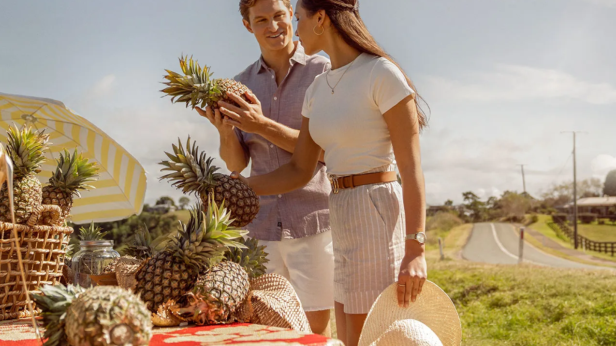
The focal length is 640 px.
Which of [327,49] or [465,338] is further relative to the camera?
[465,338]

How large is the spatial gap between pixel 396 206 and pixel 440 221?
38.9 meters

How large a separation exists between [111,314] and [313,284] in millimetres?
2143

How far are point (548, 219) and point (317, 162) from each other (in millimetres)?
45047

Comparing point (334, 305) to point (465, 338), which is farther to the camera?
point (465, 338)

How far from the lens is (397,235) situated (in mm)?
2466

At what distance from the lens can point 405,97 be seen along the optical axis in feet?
7.52

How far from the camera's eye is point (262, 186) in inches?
99.4

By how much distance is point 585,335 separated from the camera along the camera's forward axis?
10.1 metres

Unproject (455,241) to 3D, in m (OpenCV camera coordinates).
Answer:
(9.25, 4.29, 40.85)

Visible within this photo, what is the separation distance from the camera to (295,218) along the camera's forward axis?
319 centimetres

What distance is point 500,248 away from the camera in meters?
41.3

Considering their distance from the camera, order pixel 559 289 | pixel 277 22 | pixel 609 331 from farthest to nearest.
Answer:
pixel 559 289 > pixel 609 331 > pixel 277 22

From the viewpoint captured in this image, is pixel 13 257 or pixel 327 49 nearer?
pixel 13 257

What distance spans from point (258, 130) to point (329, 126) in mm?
299

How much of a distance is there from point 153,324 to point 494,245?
4175 cm

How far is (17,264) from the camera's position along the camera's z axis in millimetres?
1861

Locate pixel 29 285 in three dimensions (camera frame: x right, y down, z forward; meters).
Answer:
(-0.83, 0.34, 1.88)

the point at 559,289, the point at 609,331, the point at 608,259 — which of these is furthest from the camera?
the point at 608,259

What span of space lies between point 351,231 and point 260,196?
0.84 meters

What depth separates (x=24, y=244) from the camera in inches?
71.9

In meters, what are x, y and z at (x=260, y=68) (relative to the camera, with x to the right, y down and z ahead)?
(-0.26, -0.57, 3.45)

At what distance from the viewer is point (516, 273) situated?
55.2 feet
